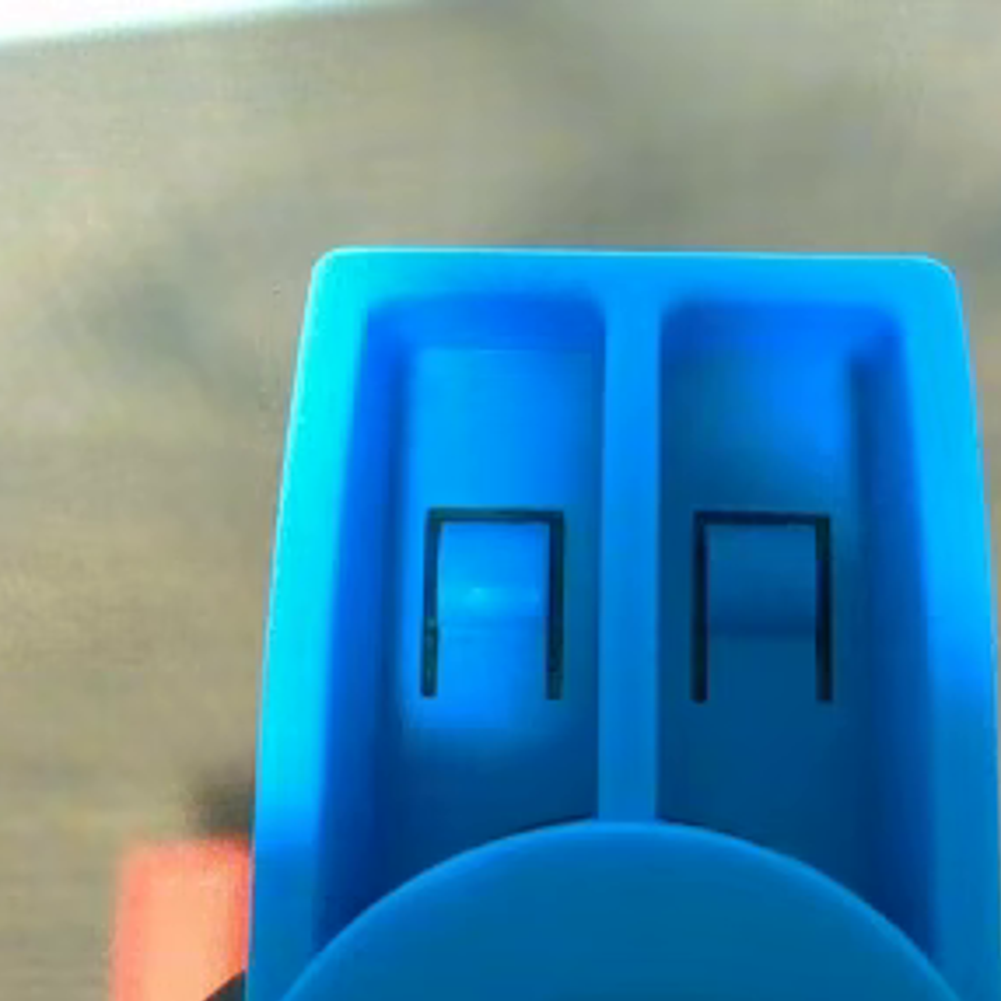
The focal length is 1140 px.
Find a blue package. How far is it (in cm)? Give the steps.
Position in the image: (628, 995)
Edge pixels: (260, 754), (995, 754)
Size in the image = 995 - 260 = 735 px
True size: about 5.0 cm
Depth = focal length * true size / size in the image = 1140 * 5.0 / 735 = 7.8 cm
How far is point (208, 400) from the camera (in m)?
0.256
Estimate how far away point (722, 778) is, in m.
0.083
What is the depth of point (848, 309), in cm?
8.6
